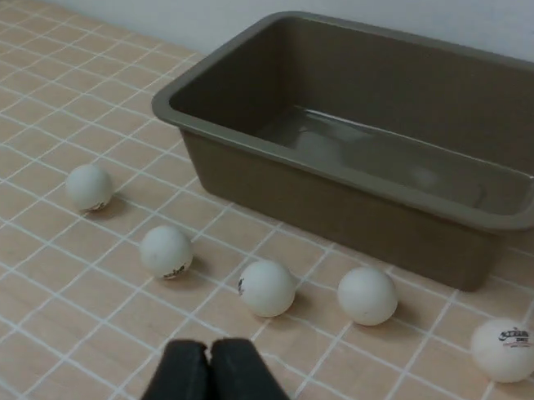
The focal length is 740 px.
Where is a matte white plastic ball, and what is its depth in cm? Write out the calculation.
Location: (368, 297)
Opposite edges: (346, 274), (389, 317)
Apparent size = sqrt((389 - 346)^2 + (317 - 274)^2) = 61 px
Real size: about 4.0 cm
Distance from the camera = focal length * real size / apparent size = 740 * 4.0 / 61 = 48.5 cm
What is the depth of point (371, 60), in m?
0.683
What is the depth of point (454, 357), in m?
0.486
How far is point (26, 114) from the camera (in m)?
0.768
